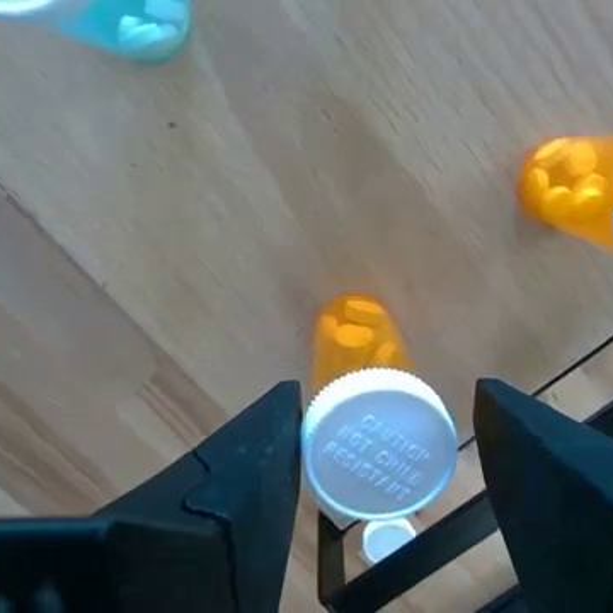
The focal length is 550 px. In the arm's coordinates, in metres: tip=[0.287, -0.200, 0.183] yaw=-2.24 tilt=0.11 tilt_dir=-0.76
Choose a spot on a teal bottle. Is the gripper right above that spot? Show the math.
Teal bottle: at (138, 26)
Where the gripper would land: (398, 400)
Error right in the image ≈ -0.054 m
Error up in the image ≈ 0.075 m
Image right, in the arm's axes = (cos(yaw), sin(yaw)) = (cos(-2.24), sin(-2.24)) = (-0.620, -0.784)
Image up, in the arm's axes = (-sin(yaw), cos(yaw)) = (0.784, -0.620)
Move = error right × image right + error up × image up = -0.054 × (-0.620, -0.784) + 0.075 × (0.784, -0.620) = (0.092, -0.004) m
Target = tip + move = (0.287, -0.200) + (0.092, -0.004) = (0.379, -0.204) m
Length of the move = √(0.092² + (-0.004)²) = 0.092 m
Lined up (within 0.02 m)? 0.092 ≥ 0.02, so no
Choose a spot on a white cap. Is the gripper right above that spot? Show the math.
White cap: at (372, 428)
Where the gripper would land: (398, 400)
Error right in the image ≈ -0.006 m
Error up in the image ≈ 0.004 m
Image right, in the arm's axes = (cos(yaw), sin(yaw)) = (cos(-2.24), sin(-2.24)) = (-0.620, -0.784)
Image up, in the arm's axes = (-sin(yaw), cos(yaw)) = (0.784, -0.620)
Move = error right × image right + error up × image up = -0.006 × (-0.620, -0.784) + 0.004 × (0.784, -0.620) = (0.007, 0.002) m
Target = tip + move = (0.287, -0.200) + (0.007, 0.002) = (0.294, -0.198) m
Length of the move = √(0.007² + 0.002²) = 0.007 m
Lined up (within 0.02 m)? 0.007 < 0.02, so yes
